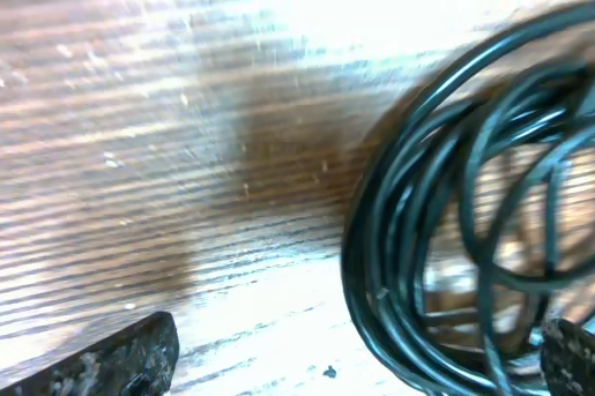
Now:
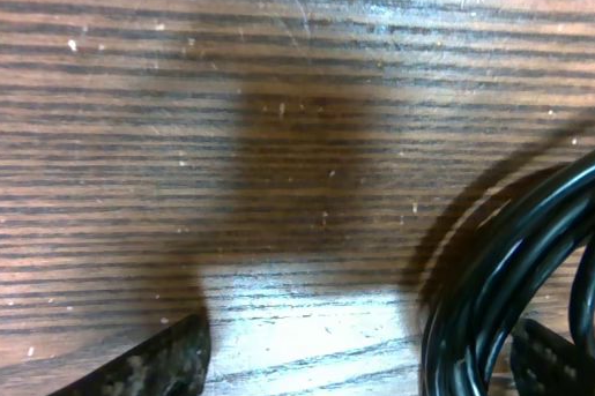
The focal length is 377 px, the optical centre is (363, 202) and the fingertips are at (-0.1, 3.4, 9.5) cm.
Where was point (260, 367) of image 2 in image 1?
[226, 336]
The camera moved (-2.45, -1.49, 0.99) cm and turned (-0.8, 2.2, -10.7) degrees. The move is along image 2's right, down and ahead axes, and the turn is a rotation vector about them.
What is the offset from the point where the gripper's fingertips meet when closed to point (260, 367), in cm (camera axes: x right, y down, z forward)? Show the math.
Same point in image 1: (226, 336)
Lens distortion: small
Corrected for the turn = (226, 336) rotated by (0.8, -2.2, 10.7) degrees = (188, 303)
Parallax in x = 188 - 260 = -72 px
Pixels from centre = 188 - 363 = -175 px
Depth = (focal length × move right - pixels from centre × move ahead) / parallax = (377 × (-2.45) - (-175) × 0.99) / (-72) = (-923.65 - (-173.25)) / (-72) = -750.4 / (-72) = 10.4 cm
Right of the camera = (x - centre x) × depth / focal length = (260 - 363) × 10.4 / 377 = -2.8 cm
Down from the camera = (y - centre y) × depth / focal length = (367 - 202) × 10.4 / 377 = 4.6 cm
From the fingertips = (right, down, depth) - fingertips = (-2.8, 4.6, 10.4) - (-0.1, 3.4, 9.5) = (-2.7, 1.2, 0.9) cm
Would the fingertips close on that exact spot? maybe
